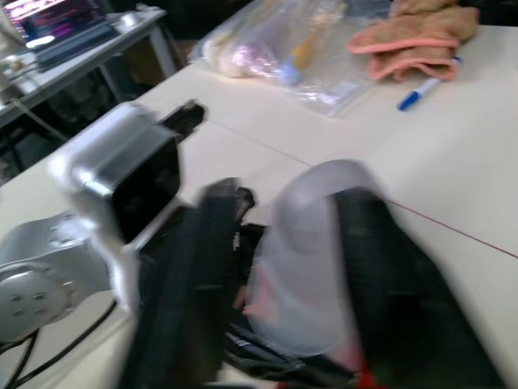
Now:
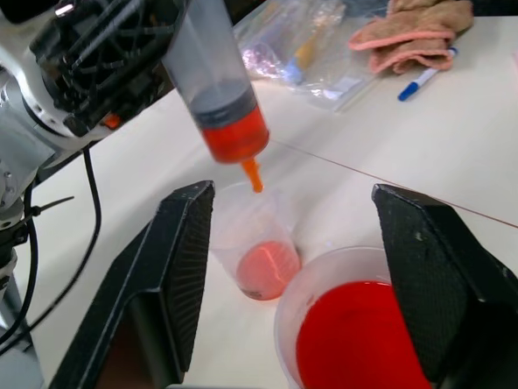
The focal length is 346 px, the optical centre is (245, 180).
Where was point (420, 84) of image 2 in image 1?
[421, 94]
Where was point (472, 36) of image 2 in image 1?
[476, 45]
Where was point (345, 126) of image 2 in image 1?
[341, 134]
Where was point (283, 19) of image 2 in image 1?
[280, 15]
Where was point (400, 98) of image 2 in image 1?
[400, 108]
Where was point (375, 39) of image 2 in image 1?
[377, 43]
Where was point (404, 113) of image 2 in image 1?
[403, 124]
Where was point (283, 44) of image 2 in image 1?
[280, 41]
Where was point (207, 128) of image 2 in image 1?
moved
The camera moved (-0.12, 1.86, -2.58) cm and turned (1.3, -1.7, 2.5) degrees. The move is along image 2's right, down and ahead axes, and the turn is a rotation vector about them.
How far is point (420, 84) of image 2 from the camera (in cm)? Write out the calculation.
Same point in image 1: (421, 94)
Lens distortion: small
With the camera's turn undone = (421, 94) rotated by (-1.3, 1.7, -2.5) degrees = (429, 93)
Parallax in x = 429 - 420 = 9 px, too small to triangulate
Depth by eye ≈ 46.7 cm
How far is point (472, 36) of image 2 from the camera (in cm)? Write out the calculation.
Same point in image 1: (476, 45)
Lens distortion: small
With the camera's turn undone = (476, 45) rotated by (-1.3, 1.7, -2.5) degrees = (483, 41)
Parallax in x = 483 - 472 = 11 px
Pixels from centre = 483 - 245 = 238 px
Depth = (focal length * move right - pixels from centre * move ahead) / parallax = (346 * (-0.12) - 238 * (-2.58)) / 11 = (-41.52 - (-614.04)) / 11 = 572.52 / 11 = 52.0 cm
